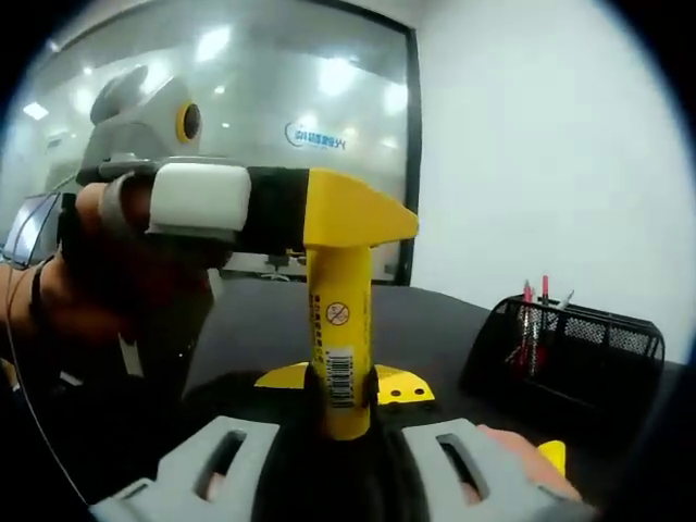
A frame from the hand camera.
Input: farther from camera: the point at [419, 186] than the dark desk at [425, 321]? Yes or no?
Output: yes
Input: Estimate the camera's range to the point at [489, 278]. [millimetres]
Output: 595 millimetres.
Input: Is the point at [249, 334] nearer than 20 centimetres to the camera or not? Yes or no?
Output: no
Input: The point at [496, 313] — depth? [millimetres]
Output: Approximately 213 millimetres.
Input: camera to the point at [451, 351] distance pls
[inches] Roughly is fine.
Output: I'd estimate 12 inches.
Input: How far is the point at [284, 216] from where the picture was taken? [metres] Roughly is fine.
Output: It's about 0.07 metres away.
